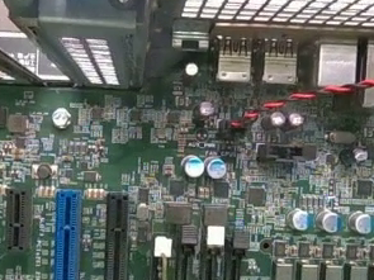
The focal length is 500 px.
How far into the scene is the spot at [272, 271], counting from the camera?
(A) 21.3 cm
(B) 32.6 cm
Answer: A
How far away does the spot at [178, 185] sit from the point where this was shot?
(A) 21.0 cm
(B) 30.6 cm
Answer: A
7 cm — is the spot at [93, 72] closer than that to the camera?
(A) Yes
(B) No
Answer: B
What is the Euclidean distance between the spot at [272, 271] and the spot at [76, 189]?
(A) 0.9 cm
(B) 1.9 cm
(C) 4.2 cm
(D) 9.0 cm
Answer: D
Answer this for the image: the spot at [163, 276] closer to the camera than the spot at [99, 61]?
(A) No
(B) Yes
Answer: A
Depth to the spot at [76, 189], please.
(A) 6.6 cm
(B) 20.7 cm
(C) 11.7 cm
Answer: B
